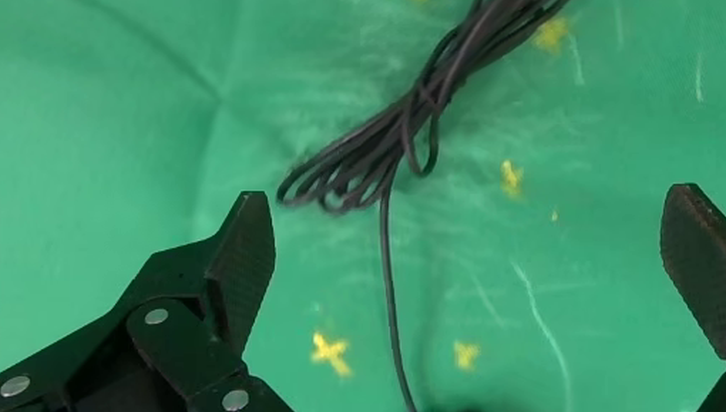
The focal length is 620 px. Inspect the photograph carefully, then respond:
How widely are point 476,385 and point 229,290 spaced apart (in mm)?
199

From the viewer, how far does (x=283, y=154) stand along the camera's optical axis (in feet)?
0.813

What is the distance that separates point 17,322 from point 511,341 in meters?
0.204

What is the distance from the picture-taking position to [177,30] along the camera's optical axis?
0.755 feet

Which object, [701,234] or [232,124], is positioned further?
[232,124]

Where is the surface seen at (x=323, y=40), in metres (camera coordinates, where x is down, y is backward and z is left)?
(-0.063, -0.237, 0.015)

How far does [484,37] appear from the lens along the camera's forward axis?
9.21 inches

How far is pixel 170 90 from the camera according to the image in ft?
0.774

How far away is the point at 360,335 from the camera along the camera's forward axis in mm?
276

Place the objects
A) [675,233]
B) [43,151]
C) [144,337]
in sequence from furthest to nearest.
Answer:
[43,151] → [675,233] → [144,337]

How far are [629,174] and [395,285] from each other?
0.378 feet

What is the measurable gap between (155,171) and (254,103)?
0.045 metres

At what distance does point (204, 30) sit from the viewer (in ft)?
0.758

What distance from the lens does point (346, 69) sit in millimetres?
241

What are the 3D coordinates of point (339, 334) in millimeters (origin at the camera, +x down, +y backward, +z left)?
(55, -274, 9)

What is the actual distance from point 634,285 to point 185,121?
0.694 ft

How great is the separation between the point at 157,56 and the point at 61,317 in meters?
0.109

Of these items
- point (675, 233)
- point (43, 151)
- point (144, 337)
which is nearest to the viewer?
point (144, 337)

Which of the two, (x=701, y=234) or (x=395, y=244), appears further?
(x=395, y=244)

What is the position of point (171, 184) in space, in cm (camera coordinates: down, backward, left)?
(-0.9, -24.6, 7.2)

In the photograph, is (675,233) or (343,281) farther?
(343,281)

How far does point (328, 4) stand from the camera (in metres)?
0.233

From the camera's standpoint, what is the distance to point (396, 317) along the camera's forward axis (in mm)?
276
